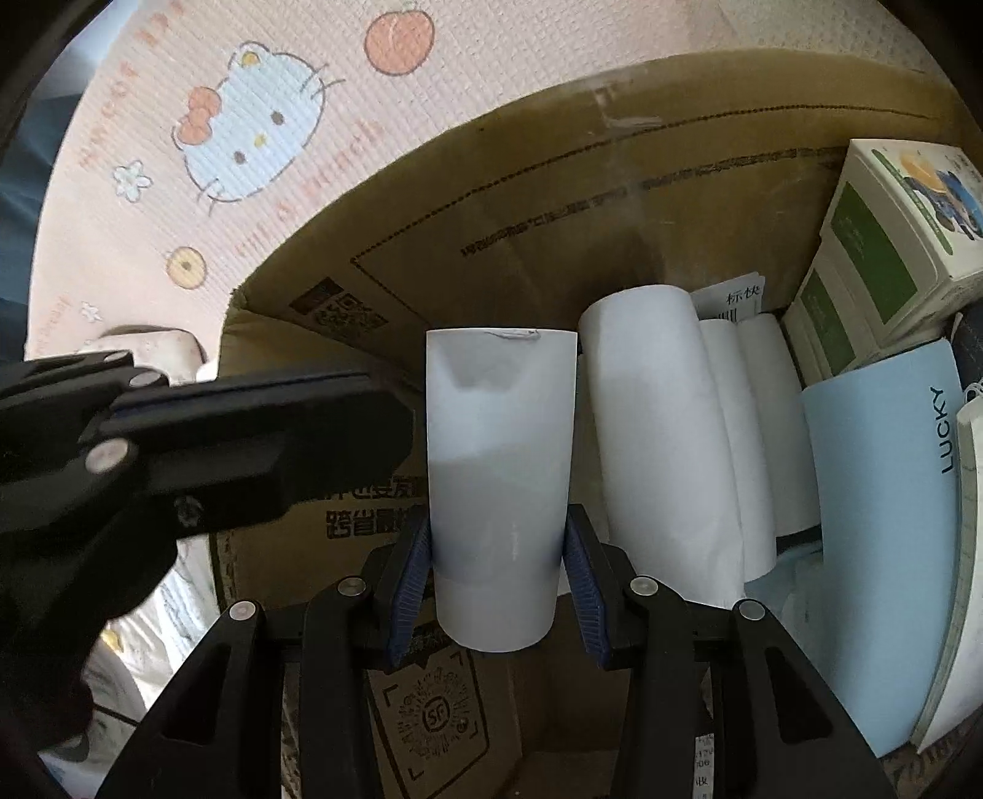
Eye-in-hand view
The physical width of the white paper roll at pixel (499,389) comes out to 3.8 centimeters.
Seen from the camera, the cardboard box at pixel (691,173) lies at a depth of 7.7 centimeters.
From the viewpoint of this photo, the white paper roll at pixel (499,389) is 9.0 centimeters away.
